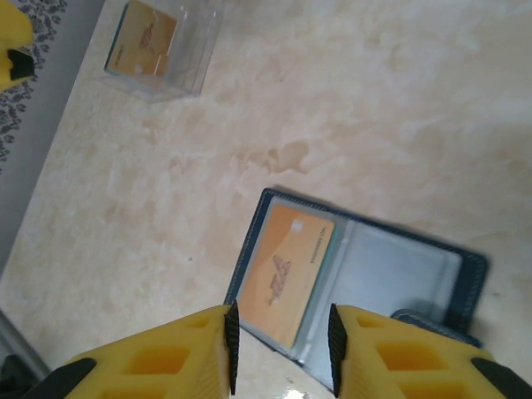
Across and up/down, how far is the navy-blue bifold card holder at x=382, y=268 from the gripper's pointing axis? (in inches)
The gripper should go 2.3 inches right and 2.2 inches down.
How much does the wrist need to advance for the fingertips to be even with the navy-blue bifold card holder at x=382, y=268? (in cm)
Around 9.3 centimeters forward.
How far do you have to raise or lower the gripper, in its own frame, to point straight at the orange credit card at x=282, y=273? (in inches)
In the gripper frame, the vertical correction needed to align with the orange credit card at x=282, y=273 is 3.2 inches down.
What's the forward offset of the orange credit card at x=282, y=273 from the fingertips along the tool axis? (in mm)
122 millimeters in the pointing direction.
